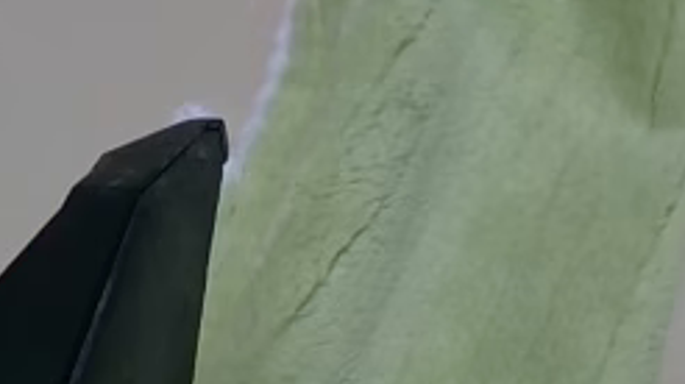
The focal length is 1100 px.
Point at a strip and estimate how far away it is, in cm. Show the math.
Pixel: (483, 179)
Edge pixels: (244, 141), (677, 285)
Apparent span = √((677 − 244)² + (285 − 141)²) = 456 px
Physical span ≈ 10.9 cm
Distance = focal length × physical span ÷ apparent span = 1100 × 10.9 ÷ 456 = 26.3 cm
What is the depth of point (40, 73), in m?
0.321
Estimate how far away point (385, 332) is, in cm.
22.1
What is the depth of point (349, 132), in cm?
26.1
